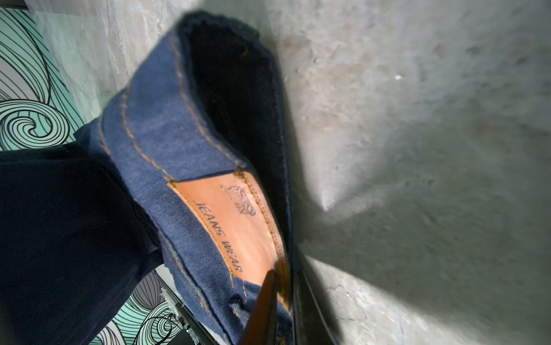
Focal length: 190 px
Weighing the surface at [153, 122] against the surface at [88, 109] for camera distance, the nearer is the surface at [153, 122].
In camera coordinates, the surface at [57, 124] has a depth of 510 mm.
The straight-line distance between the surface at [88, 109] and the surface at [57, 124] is 228 mm.
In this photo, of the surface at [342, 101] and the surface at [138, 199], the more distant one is the surface at [138, 199].
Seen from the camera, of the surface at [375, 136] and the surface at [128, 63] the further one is the surface at [128, 63].
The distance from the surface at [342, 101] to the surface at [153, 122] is 64 mm.
